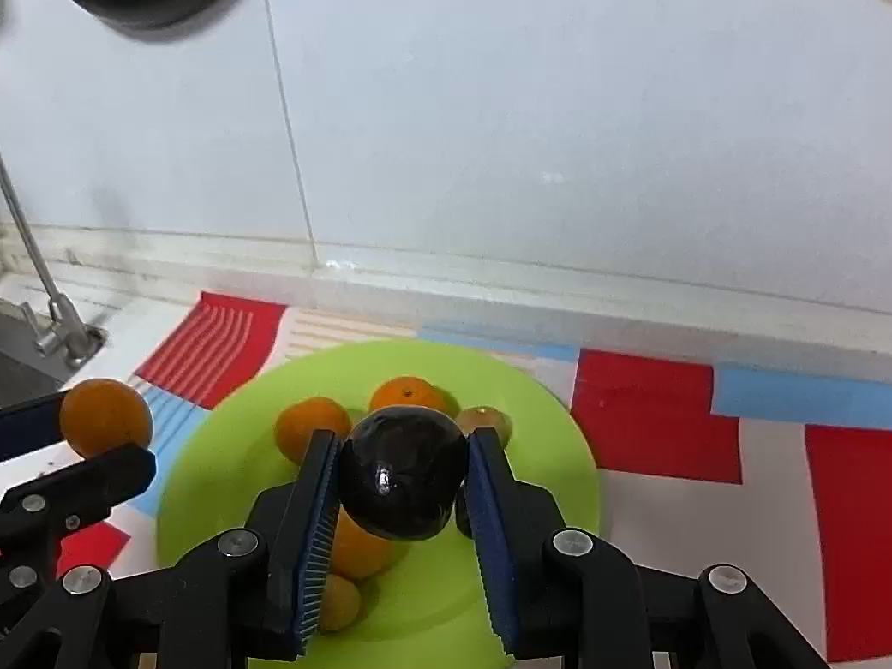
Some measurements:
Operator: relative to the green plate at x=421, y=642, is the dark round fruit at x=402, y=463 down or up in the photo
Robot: Up
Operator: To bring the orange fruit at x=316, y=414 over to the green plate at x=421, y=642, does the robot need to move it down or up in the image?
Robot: Down
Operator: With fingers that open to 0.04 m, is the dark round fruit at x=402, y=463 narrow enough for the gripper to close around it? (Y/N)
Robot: Y
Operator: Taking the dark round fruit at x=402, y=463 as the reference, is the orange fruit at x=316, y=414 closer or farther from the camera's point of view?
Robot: Farther
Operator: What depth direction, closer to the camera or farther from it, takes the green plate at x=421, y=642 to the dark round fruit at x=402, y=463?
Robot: Closer
